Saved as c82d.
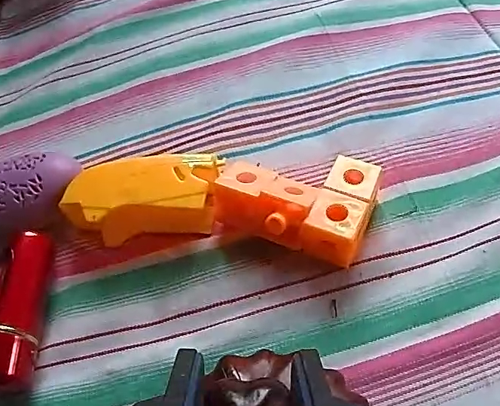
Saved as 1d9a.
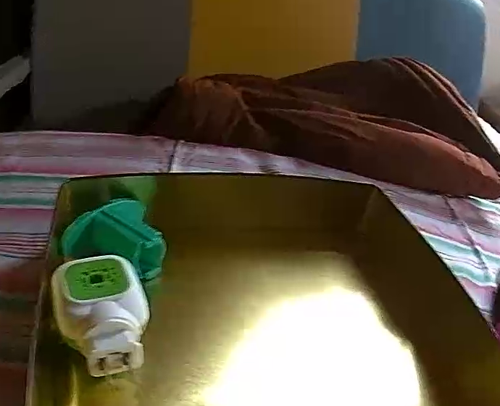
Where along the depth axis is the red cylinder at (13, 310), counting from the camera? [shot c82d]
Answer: About 16.6 cm.
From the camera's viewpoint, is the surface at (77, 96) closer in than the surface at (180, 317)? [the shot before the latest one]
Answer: no
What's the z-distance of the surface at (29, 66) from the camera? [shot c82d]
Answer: I'd say 28.6 cm.
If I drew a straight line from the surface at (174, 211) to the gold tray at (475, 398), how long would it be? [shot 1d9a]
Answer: About 27.3 cm, straight-line.
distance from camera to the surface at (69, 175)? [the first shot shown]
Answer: Somewhere near 20.1 cm.
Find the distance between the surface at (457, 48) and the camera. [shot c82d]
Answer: The depth is 24.1 cm.
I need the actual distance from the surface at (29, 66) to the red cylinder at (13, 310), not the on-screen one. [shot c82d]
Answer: Straight line: 19.2 cm.
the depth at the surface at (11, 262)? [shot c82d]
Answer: The camera is 17.7 cm from the surface at (11, 262).
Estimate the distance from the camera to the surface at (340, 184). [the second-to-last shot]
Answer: I'd say 17.8 cm.
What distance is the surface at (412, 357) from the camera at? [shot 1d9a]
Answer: That's 30.1 cm.
